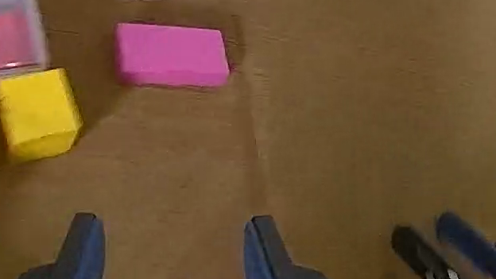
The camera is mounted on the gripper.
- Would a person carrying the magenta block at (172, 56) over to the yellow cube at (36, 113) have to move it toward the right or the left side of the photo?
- Left
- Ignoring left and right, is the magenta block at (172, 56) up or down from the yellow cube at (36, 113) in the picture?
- Up
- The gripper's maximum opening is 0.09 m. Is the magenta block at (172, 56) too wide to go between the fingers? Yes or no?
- No
